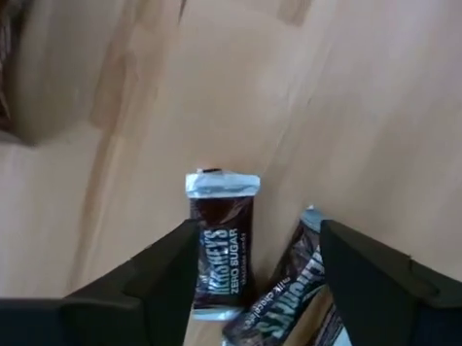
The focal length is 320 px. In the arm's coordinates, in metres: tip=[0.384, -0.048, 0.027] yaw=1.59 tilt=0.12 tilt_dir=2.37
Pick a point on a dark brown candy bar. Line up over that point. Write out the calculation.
Dark brown candy bar: pixel (222, 190)
Going straight down, the gripper lands at: (252, 209)
Gap right in the image ≈ -0.013 m
Gap up in the image ≈ 0.009 m
Image right, in the arm's axes = (cos(yaw), sin(yaw)) = (cos(1.59), sin(1.59)) = (-0.019, 1.000)
Image up, in the arm's axes = (-sin(yaw), cos(yaw)) = (-1.000, -0.019)
Move = gap right × image right + gap up × image up = -0.013 × (-0.019, 1.000) + 0.009 × (-1.000, -0.019) = (-0.009, -0.013) m
New position = tip + move = (0.384, -0.048) + (-0.009, -0.013) = (0.375, -0.061) m
Distance to move = √((-0.009)² + (-0.013)²) = 0.016 m
Lined up before the move (within 0.02 m)? 0.016 < 0.02, so yes
